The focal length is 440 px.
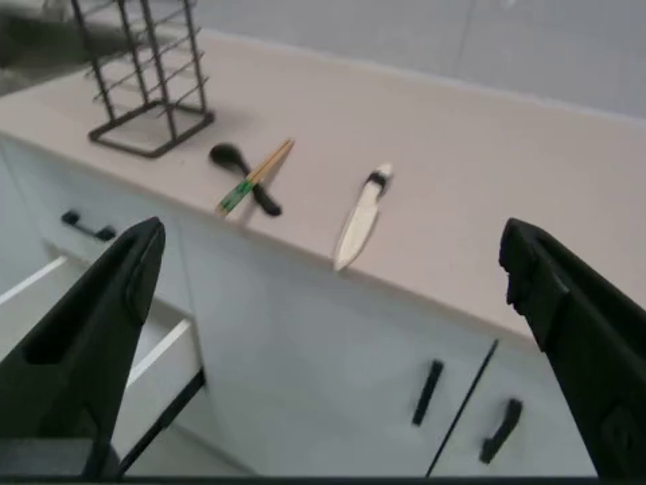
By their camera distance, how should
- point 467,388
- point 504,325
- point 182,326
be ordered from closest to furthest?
point 504,325 < point 467,388 < point 182,326

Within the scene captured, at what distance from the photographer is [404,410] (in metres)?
0.533

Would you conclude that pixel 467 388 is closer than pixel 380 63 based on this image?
Yes

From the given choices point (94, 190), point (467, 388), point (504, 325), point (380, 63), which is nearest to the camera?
point (504, 325)

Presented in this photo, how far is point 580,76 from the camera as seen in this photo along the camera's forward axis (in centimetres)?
78.3

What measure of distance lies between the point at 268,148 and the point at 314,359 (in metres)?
0.290

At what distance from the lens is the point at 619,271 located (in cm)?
45.4

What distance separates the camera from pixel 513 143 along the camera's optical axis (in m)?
0.675

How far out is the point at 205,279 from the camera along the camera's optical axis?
585mm

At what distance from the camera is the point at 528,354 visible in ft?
1.284

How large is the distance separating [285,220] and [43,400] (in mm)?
414

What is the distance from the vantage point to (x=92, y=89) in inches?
29.43

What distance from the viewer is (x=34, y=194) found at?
0.703 m

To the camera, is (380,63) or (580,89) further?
(380,63)

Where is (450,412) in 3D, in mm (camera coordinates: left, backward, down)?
(-141, -493, 190)

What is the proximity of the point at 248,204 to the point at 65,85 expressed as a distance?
0.511 meters

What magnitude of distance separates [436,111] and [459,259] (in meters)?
0.397

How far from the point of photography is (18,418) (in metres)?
0.065

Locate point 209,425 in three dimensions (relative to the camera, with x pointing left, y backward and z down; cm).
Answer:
(23.9, -90.6, 38.3)

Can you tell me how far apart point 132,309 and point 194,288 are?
0.535m

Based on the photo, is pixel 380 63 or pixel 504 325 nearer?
pixel 504 325

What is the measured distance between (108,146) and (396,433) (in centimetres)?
54.0

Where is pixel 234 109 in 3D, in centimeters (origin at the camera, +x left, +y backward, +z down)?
(14.4, -70.6, -21.5)
